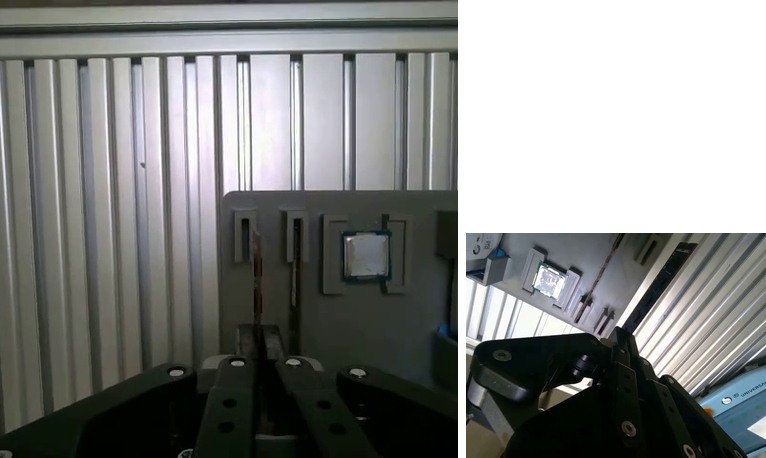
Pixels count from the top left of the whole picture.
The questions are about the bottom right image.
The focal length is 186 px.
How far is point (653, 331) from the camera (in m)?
0.292
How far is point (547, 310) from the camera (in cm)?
26.3
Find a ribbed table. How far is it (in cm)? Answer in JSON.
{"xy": [719, 303], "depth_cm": 27.0}
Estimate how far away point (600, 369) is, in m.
0.110
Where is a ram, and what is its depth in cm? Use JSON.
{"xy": [660, 285], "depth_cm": 13.7}
